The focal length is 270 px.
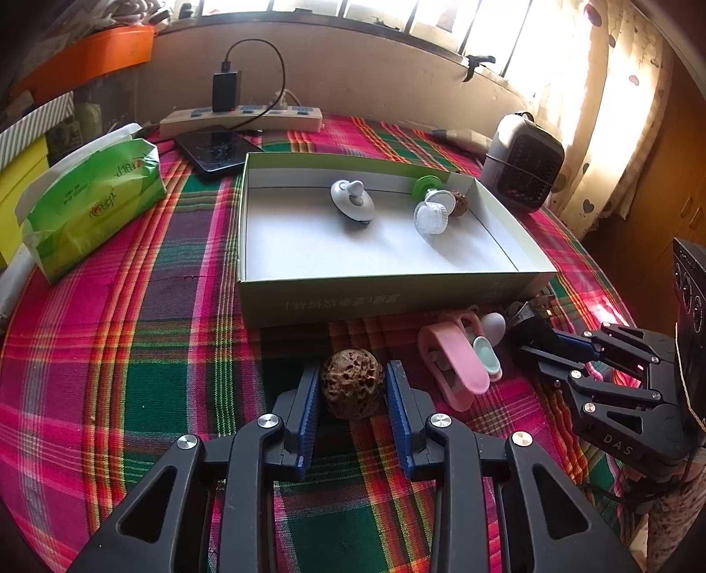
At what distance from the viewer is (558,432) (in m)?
0.130

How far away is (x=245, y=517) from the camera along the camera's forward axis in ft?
0.134

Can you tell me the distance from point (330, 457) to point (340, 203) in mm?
167

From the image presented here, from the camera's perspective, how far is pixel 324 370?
113 millimetres

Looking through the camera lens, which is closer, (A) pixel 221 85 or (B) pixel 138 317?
(B) pixel 138 317

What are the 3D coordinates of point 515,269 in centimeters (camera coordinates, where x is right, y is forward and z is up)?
(15.6, 22.7, 3.0)

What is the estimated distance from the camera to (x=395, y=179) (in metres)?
0.244

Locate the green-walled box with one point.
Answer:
[388,299]

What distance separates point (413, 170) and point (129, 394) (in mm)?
284

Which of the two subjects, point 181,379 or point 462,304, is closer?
point 181,379

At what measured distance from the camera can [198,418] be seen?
100 millimetres

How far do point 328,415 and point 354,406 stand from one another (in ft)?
0.065

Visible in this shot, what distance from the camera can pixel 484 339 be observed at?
0.137 metres

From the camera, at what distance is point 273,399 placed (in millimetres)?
116

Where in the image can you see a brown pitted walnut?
[352,388]

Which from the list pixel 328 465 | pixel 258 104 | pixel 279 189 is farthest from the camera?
pixel 258 104

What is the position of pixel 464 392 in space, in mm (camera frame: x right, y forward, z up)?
(57, 124, -47)

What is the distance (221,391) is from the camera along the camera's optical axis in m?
0.112

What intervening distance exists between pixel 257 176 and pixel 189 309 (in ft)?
0.434
